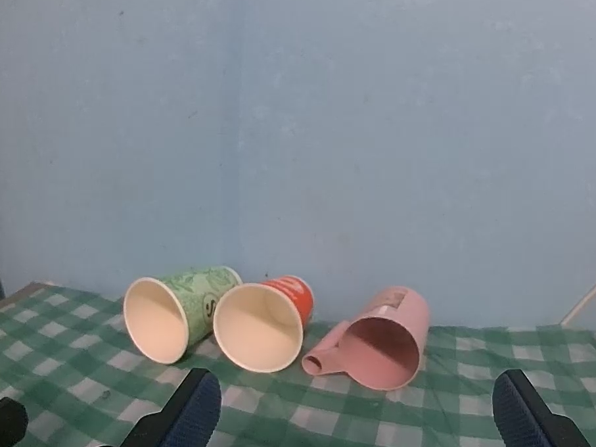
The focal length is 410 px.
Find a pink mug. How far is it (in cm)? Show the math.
Position in the image: (376, 348)
Endpoints: (352, 319), (402, 385)
Size in the image = √((402 - 352)² + (385 - 319)²) = 83 px
Actual size ≈ 7.8 cm
Depth = focal length × actual size / size in the image = 410 × 7.8 / 83 = 38.5 cm
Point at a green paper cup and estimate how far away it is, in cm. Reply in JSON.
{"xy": [183, 298], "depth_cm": 34.9}
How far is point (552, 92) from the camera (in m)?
0.39
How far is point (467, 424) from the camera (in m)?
0.31
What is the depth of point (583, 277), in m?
0.45
